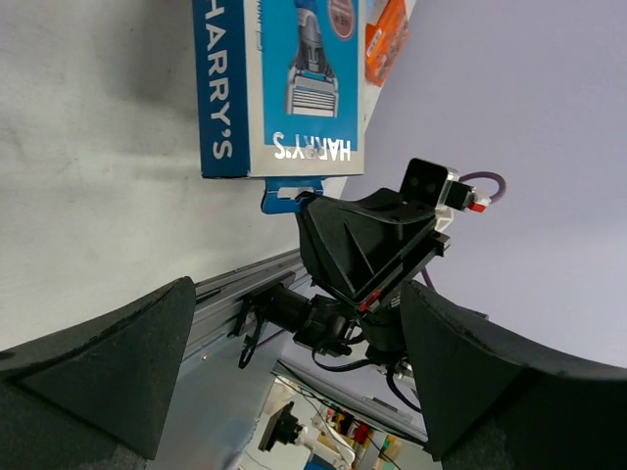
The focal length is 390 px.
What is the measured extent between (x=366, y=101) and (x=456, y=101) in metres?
0.22

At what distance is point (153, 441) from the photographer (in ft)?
0.36

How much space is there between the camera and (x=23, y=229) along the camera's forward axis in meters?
0.19

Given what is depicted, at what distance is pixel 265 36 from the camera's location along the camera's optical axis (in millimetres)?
175

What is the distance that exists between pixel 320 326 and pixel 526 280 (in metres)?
0.50

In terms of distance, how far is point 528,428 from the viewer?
6.2cm

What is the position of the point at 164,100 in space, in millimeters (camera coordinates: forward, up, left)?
(242, 88, 93)

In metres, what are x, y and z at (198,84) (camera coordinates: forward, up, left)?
(0.181, 0.073, 0.054)

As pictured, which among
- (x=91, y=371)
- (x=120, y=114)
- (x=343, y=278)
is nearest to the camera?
(x=91, y=371)

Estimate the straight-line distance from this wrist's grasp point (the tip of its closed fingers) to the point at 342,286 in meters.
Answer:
0.13

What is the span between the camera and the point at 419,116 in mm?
826

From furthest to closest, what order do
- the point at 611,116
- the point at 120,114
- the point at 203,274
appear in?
1. the point at 611,116
2. the point at 203,274
3. the point at 120,114

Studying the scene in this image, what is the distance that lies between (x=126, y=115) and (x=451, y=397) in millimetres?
217

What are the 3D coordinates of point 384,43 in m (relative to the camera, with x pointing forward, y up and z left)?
(0.554, 0.284, -0.106)

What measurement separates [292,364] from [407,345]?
864 millimetres

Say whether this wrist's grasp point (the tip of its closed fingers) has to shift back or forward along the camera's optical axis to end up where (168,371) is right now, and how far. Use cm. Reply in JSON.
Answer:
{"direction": "back", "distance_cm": 2.7}

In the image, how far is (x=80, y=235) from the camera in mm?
223

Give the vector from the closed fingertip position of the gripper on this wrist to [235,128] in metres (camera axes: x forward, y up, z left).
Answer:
(0.026, 0.068, 0.030)

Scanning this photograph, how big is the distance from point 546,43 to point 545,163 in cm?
23.1

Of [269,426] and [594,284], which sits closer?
[594,284]

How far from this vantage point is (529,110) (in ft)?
2.51

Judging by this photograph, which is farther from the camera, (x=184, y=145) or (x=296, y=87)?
(x=184, y=145)

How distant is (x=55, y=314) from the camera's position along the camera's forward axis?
0.23m

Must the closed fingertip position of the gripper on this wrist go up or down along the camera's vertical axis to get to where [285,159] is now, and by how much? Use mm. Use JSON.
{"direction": "up", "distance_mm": 57}

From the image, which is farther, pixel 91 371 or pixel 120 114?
pixel 120 114

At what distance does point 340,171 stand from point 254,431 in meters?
1.03

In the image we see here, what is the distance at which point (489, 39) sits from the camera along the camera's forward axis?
2.531 ft
